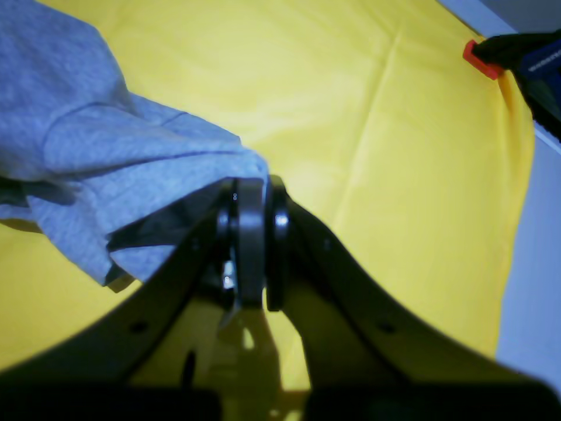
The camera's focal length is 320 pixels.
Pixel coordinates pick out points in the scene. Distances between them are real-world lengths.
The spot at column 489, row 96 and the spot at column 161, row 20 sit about 39 centimeters from each other.
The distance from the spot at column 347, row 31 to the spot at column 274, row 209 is 32 centimeters.
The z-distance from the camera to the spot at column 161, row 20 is 27 centimeters.
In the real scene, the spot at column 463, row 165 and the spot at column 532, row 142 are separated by 12 centimeters, point to point.
